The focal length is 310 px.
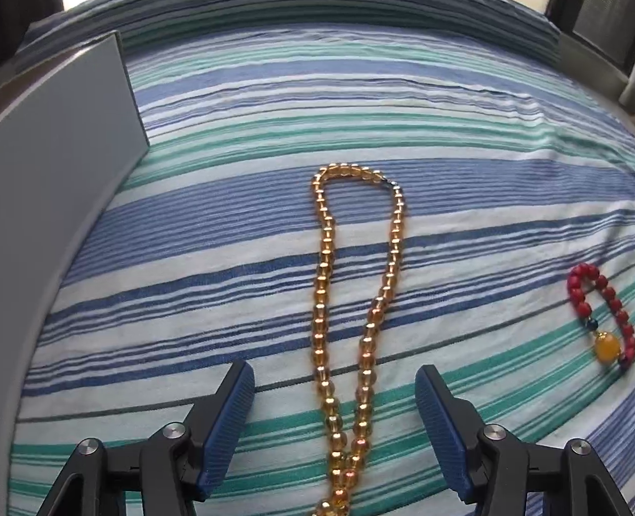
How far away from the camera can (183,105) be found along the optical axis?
240mm

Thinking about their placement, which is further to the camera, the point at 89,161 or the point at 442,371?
the point at 89,161

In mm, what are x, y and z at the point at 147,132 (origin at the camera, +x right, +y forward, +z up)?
(-140, 217, 106)

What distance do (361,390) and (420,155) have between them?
16.3 centimetres

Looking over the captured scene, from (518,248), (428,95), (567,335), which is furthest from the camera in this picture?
(428,95)

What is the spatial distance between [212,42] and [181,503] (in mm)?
493

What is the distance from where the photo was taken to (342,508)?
0.284ft

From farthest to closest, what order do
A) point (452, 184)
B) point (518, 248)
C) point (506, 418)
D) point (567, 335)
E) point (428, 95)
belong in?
point (428, 95) → point (452, 184) → point (518, 248) → point (567, 335) → point (506, 418)

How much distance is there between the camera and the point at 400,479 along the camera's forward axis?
0.094 m

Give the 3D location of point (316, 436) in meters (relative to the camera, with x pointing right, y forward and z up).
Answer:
(-0.001, 0.104, -0.067)

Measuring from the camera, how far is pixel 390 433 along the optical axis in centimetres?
10.5

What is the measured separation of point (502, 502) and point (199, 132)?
0.259 metres

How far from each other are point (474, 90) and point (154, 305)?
14.55 inches

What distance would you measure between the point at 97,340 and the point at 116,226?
71 mm

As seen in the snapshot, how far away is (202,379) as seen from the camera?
0.114 meters

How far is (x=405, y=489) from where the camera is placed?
0.091 meters

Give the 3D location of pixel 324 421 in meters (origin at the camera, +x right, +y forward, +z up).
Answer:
(0.002, 0.107, -0.062)

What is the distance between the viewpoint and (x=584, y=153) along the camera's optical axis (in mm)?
251

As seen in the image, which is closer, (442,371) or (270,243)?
(442,371)

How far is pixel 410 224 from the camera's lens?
165mm

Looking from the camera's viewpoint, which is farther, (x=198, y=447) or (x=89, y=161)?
(x=89, y=161)

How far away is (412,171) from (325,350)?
0.427ft

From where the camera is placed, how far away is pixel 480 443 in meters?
0.065
